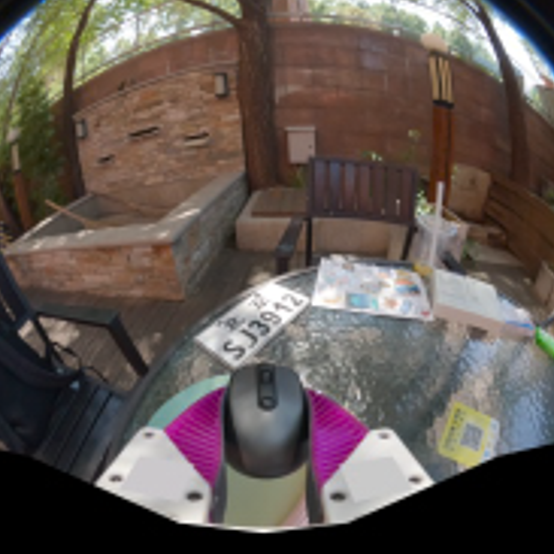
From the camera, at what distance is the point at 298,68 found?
7.852 feet

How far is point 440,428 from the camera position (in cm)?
22.4

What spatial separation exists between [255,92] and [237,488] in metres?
3.064

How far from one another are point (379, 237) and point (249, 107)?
6.315 feet

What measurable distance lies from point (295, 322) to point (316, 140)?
3.068 meters

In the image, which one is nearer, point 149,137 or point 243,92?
point 243,92

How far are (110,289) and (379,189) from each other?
6.117 feet

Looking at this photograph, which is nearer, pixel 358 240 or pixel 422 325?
pixel 422 325

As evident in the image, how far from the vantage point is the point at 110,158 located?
2.907 meters

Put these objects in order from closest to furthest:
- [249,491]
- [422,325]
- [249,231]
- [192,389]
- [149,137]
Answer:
1. [249,491]
2. [192,389]
3. [422,325]
4. [249,231]
5. [149,137]

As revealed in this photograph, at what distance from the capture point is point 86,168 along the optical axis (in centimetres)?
299.4

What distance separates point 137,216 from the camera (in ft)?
10.386

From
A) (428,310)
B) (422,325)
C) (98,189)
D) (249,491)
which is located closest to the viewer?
(249,491)

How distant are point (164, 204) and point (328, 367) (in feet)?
11.541

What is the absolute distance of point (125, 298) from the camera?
169.3cm

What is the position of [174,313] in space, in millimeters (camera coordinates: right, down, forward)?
(-640, 221, 1556)

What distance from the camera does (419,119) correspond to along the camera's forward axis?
8.193 feet

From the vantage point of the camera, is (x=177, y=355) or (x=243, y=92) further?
(x=243, y=92)

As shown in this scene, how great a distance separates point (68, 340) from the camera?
1.296 metres

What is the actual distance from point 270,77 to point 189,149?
53.49 inches

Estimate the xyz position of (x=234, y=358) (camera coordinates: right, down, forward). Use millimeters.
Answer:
(-55, 106, 331)

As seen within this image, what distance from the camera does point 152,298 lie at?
5.522ft

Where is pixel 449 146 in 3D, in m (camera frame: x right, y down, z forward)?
(1.405, -1.073, 1.587)
